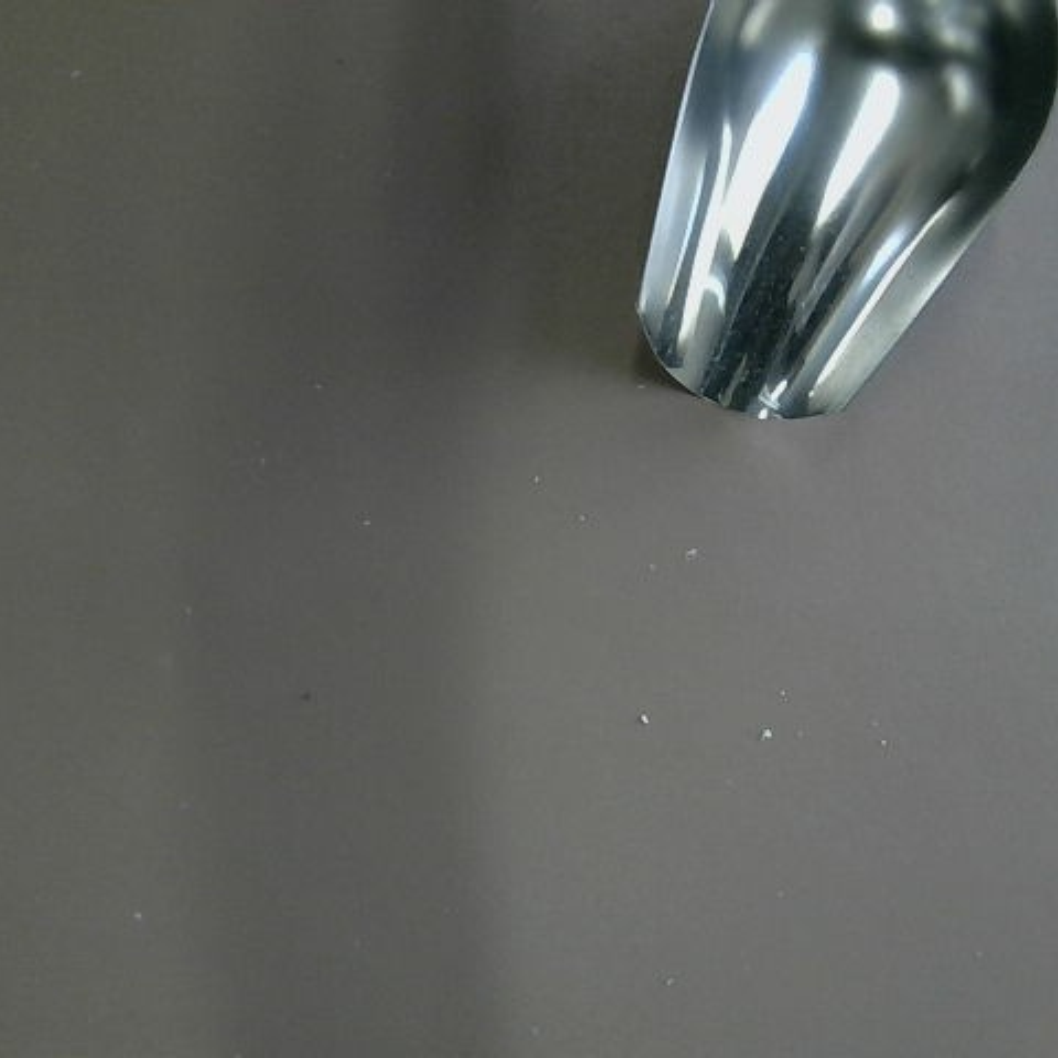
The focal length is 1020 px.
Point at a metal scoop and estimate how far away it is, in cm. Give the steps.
Position in the image: (856, 133)
Endpoints: (672, 156), (979, 225)
Size in pixels = √((979 − 672)² + (225 − 156)²) = 315 px
Actual size ≈ 8.8 cm
Distance = focal length × actual size ÷ size in pixels = 1020 × 8.8 ÷ 315 = 28.5 cm
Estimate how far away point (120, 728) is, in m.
0.316
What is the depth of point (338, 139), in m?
0.305
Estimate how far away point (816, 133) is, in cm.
28.7
